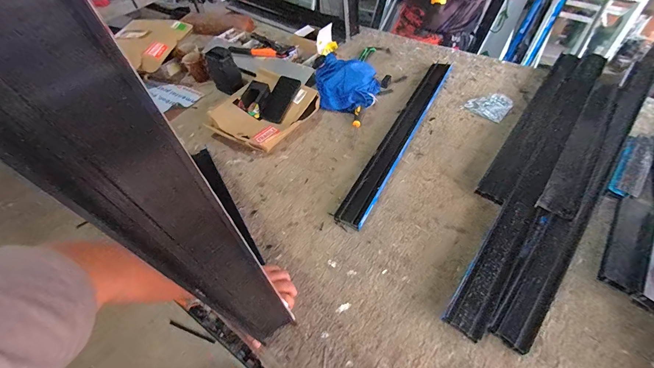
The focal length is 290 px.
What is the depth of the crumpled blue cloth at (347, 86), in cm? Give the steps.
Endpoints: (315, 83), (380, 83)
Real size ≈ 21.8 cm
Apparent size = 380 − 315 = 65 px
Distance from the camera = focal length × real size / apparent size = 290 × 21.8 / 65 = 97.3 cm
